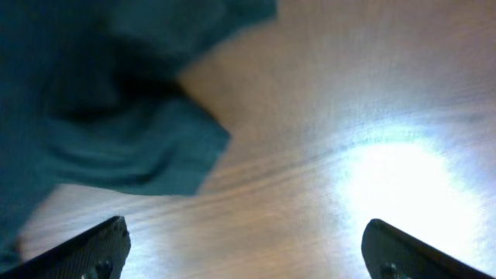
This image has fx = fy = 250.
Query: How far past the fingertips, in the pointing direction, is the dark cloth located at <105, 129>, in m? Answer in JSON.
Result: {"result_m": 0.110}
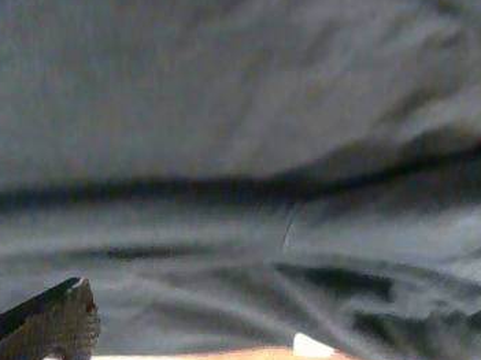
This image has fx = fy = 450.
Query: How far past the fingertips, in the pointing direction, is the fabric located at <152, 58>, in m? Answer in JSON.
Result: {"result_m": 0.171}
